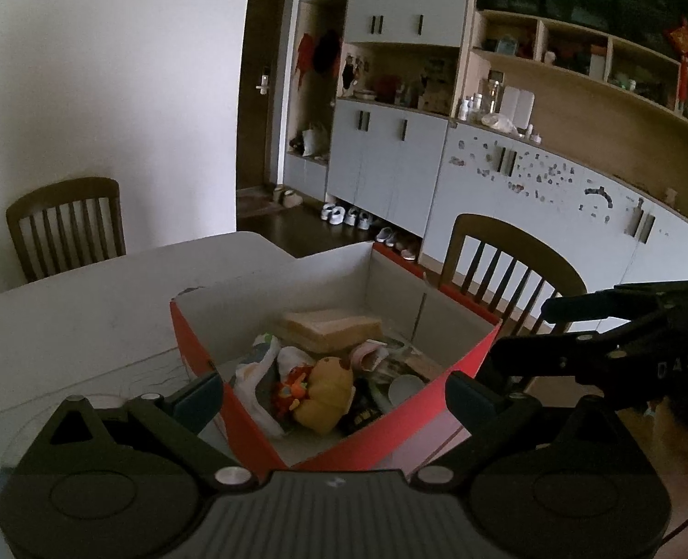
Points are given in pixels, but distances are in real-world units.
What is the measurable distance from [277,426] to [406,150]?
2102 millimetres

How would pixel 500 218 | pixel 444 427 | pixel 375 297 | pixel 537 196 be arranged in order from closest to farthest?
pixel 444 427 < pixel 375 297 < pixel 537 196 < pixel 500 218

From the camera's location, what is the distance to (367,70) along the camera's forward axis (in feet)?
7.883

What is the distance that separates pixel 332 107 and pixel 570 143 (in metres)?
1.899

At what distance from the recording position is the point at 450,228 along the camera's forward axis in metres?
2.036

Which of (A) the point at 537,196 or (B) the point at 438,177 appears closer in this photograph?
(A) the point at 537,196

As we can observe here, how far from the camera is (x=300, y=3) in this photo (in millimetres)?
2300

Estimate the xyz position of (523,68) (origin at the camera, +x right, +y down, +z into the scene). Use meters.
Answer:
(1.063, -1.252, 1.553)

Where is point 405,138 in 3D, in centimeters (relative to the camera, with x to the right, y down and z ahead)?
(40.1, -91.1, 207.3)

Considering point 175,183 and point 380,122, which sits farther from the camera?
point 380,122

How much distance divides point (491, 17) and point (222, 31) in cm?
155.7

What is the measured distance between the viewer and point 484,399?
103mm

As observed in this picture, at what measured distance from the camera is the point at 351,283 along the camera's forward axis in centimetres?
47.9

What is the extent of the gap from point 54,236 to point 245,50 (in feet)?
7.944

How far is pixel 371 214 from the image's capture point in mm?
2632

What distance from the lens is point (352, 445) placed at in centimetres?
22.0

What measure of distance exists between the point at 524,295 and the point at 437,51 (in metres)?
1.630

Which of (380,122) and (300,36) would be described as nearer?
(380,122)

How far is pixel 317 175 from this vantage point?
9.288ft

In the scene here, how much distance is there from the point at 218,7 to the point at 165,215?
86.2 centimetres

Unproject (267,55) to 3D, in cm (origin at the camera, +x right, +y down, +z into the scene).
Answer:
(-68.1, -205.2, 260.3)

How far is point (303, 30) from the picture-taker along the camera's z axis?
2.479 meters

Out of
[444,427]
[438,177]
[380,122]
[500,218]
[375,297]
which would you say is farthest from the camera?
[380,122]
